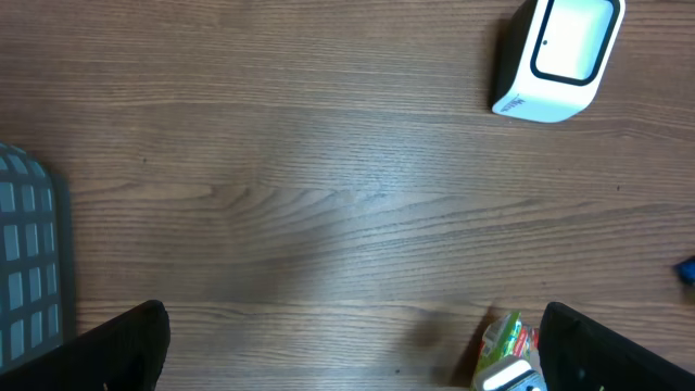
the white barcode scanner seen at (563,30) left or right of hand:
Right
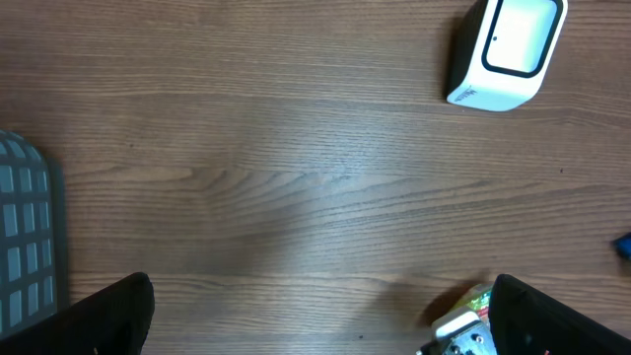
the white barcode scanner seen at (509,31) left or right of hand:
Right
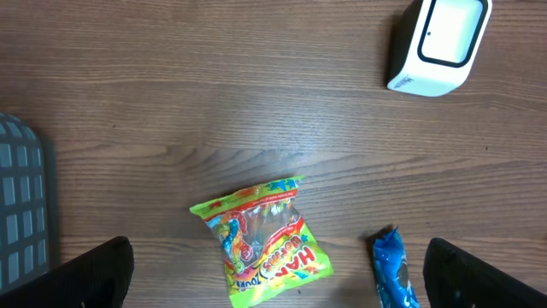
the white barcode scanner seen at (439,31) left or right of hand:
Right
